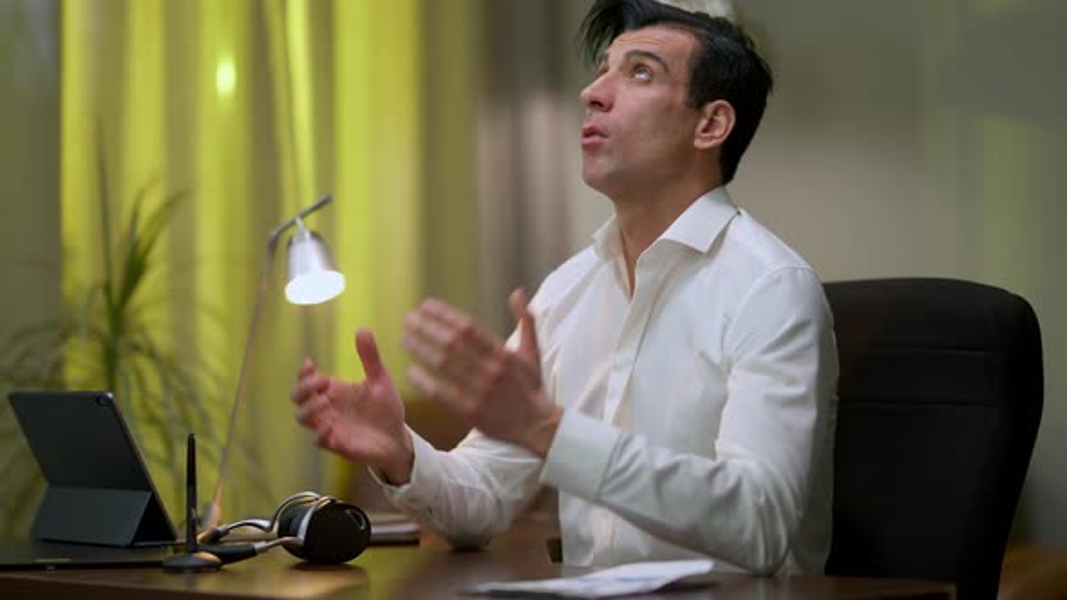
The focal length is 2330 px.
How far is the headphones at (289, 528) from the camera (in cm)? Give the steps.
Edge pixels: (202, 535), (371, 538)
True size ~ 19.5 cm
Size in pixels = sqrt((371 - 202)**2 + (538 - 535)**2) = 169 px
Depth = focal length * true size / size in pixels = 2330 * 19.5 / 169 = 268.8 cm
